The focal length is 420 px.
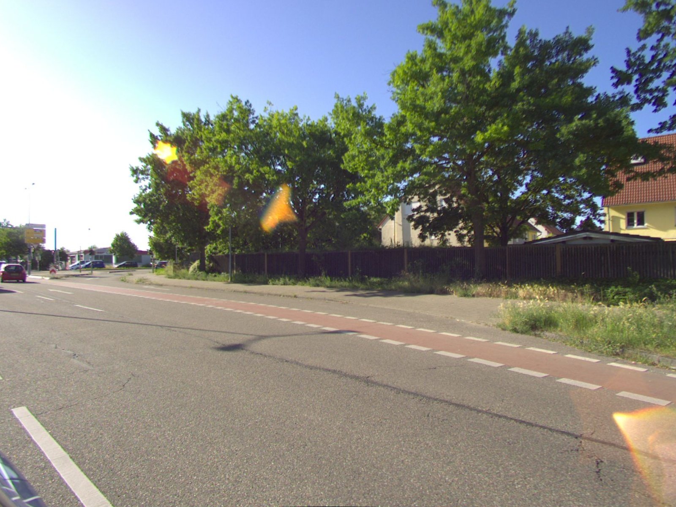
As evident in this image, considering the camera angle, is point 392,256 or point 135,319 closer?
point 135,319

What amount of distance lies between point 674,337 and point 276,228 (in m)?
27.0

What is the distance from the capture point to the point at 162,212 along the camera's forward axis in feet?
104

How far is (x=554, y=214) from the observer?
72.7ft

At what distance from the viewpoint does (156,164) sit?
3129 centimetres

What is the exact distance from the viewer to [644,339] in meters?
7.51

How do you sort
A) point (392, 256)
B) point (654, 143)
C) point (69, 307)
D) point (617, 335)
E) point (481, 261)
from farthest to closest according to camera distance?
point (392, 256)
point (481, 261)
point (69, 307)
point (654, 143)
point (617, 335)

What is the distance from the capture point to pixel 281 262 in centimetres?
2982

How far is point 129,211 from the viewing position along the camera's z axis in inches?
1293

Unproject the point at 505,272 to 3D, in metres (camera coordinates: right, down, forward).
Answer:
(7.73, 0.85, 19.61)

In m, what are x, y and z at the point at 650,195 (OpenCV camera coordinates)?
(21.31, -3.83, 29.13)

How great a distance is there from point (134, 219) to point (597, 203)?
102ft

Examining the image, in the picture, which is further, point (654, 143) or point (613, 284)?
point (613, 284)

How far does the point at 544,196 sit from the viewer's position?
979 inches

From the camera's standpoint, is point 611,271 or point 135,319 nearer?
point 135,319

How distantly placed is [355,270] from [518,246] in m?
9.71

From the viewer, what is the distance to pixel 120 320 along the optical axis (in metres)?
10.7

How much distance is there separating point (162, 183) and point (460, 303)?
25234mm

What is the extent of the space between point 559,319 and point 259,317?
7.52 m

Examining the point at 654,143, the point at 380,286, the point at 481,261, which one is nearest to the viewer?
the point at 654,143

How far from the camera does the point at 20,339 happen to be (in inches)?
314

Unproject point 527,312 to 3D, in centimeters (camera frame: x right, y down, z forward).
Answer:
(440, 133, 988)

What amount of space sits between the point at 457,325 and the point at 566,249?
9.28 m
